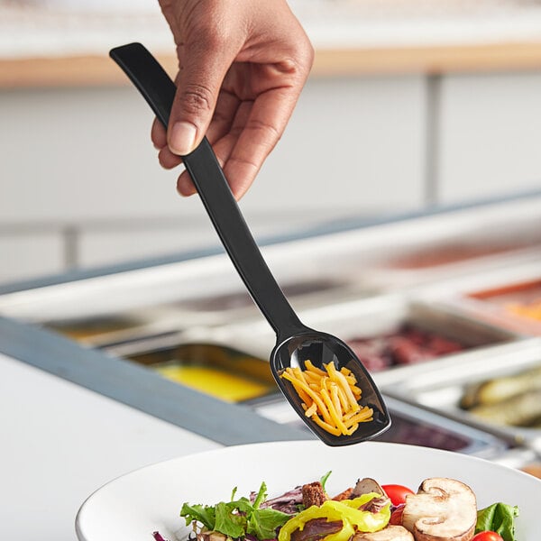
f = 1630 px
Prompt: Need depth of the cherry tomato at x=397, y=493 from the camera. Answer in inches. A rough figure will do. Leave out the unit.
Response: 32

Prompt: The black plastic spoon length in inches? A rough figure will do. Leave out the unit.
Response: 10

